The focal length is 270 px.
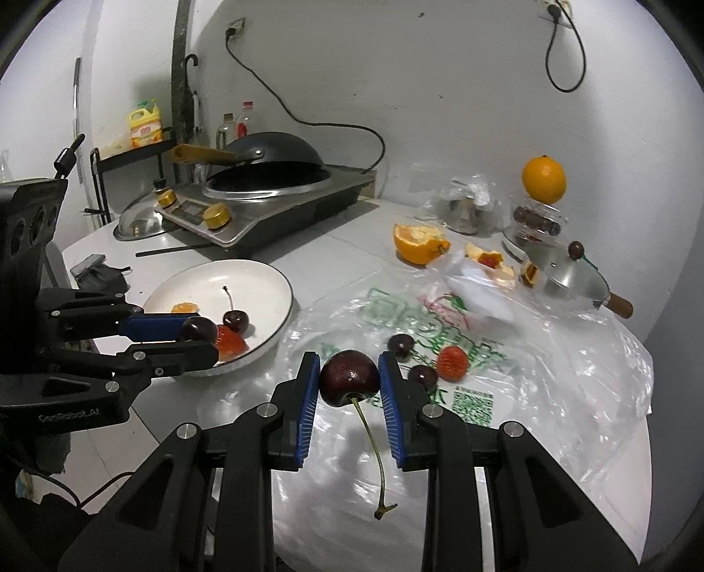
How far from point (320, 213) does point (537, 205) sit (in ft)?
1.408

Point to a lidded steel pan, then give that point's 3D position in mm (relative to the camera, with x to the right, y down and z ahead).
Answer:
(562, 276), at (309, -15, 300)

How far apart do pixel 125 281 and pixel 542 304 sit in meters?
0.642

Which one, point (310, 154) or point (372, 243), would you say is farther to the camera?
point (310, 154)

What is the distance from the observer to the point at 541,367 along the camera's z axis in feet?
0.653

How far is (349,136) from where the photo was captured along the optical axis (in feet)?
2.156

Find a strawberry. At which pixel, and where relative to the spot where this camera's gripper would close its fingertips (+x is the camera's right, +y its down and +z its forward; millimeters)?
[452, 362], offset (94, 32, 101)

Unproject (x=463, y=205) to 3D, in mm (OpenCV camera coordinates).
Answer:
(237, -168, 504)

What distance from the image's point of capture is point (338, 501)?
0.484ft

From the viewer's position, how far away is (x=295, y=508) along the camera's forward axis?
0.457 feet

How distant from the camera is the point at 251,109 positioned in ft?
2.243

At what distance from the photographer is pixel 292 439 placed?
0.070 meters

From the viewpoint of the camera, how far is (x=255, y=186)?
43.5 centimetres

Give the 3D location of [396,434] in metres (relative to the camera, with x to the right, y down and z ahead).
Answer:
(0.015, 0.044, 0.073)

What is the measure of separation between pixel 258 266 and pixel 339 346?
0.149 meters

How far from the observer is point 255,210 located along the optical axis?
37.7 cm

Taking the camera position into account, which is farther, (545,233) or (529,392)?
(545,233)

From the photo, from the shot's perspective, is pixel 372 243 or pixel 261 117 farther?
pixel 261 117

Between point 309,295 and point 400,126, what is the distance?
1.670 ft

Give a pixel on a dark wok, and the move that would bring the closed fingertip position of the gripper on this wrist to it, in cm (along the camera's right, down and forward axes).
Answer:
(273,159), offset (-15.9, -30.7, 38.1)

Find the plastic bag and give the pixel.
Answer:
[549,352]
